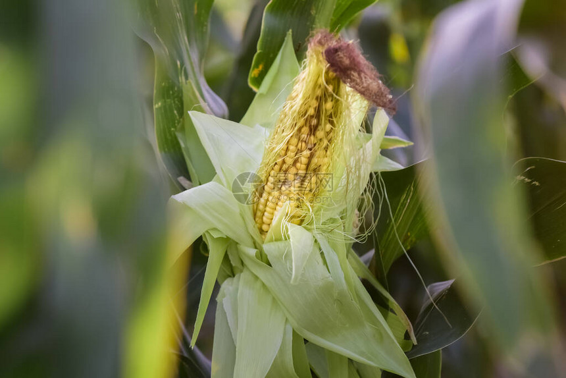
Tell me the width of the corn cob at (314,130) in the real world. Report lengths in cm. Number only.
5.1
Estimate how far the corn cob at (314,130) lies from the green husk leaf at (209,277) in the physical scene. Report lengths in cm. Number only.
12.4
